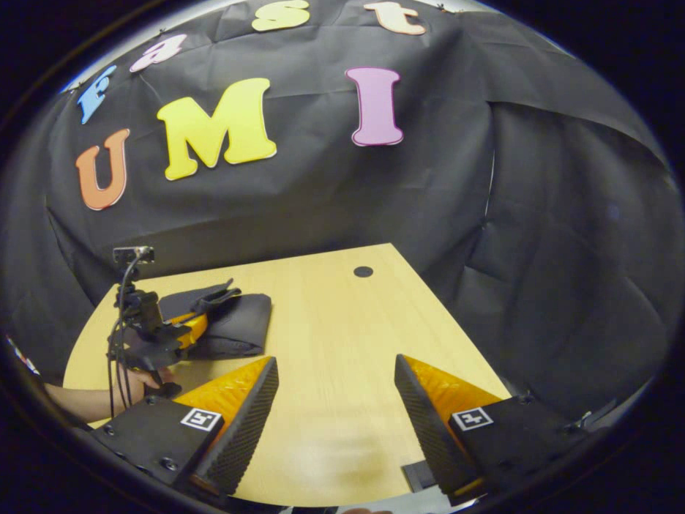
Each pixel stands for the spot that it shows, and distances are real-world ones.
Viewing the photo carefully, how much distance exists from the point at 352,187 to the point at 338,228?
0.520ft

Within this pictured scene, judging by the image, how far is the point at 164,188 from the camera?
22.22 inches

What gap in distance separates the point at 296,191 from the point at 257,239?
21.8cm

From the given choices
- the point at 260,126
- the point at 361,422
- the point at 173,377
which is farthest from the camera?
the point at 260,126

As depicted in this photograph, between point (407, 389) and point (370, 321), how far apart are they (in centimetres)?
39.7

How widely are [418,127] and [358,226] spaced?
1.420 ft

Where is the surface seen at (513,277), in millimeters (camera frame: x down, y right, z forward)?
(91, 716, 791)

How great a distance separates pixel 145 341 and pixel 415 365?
33.3 centimetres

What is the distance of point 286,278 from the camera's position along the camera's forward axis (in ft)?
2.205

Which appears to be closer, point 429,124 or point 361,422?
point 361,422

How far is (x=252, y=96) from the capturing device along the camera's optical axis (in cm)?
48.1

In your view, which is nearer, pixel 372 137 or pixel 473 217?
pixel 372 137

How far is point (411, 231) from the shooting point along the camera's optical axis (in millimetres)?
829

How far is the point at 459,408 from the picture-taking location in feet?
0.245

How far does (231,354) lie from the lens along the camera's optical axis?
16.22 inches

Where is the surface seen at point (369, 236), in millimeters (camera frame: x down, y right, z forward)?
(-80, 94, 815)

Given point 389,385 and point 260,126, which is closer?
point 389,385

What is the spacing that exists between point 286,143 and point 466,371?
2.484 ft

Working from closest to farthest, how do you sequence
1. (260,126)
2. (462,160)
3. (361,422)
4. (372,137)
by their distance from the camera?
(361,422), (260,126), (372,137), (462,160)

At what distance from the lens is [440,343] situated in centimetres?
42.4

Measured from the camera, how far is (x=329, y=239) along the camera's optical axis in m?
0.785

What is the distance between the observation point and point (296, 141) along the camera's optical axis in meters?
0.579

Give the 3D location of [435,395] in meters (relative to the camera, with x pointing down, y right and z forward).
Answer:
(0.076, 0.046, 0.090)
